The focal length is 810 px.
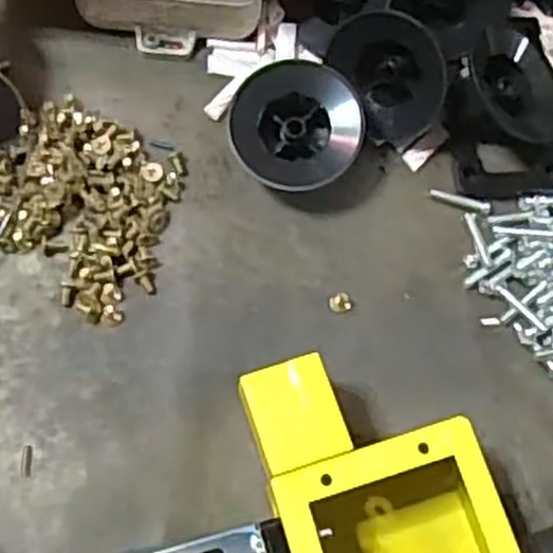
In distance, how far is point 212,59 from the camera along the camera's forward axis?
0.325m

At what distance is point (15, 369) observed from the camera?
0.922 ft

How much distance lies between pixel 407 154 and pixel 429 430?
4.64 inches

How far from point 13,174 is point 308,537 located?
16.8cm

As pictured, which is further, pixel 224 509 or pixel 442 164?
pixel 442 164

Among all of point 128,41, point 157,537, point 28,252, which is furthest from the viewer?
point 128,41

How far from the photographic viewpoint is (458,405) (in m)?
0.292

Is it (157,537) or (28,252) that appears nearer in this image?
(157,537)

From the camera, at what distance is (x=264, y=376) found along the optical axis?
0.251 metres

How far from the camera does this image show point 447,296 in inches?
11.98

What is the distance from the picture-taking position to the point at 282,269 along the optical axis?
0.993 feet

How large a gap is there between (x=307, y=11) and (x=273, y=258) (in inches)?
4.12

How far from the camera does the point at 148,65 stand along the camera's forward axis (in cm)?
32.4

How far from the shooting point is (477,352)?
299mm

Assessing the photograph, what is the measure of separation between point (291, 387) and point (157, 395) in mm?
58

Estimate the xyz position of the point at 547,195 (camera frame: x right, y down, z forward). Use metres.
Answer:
(0.102, -0.031, 0.316)

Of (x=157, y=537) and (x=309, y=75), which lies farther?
(x=309, y=75)

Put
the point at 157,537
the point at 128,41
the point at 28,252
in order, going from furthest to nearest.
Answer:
the point at 128,41 > the point at 28,252 > the point at 157,537

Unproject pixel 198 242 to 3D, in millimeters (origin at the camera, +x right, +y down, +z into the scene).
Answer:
(-29, -13, 301)

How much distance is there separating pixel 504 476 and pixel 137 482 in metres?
0.123

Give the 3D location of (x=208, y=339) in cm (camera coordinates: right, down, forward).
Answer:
(-2.5, 2.3, 29.3)

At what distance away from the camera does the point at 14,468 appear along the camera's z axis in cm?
26.9

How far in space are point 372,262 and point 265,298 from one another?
0.043 m
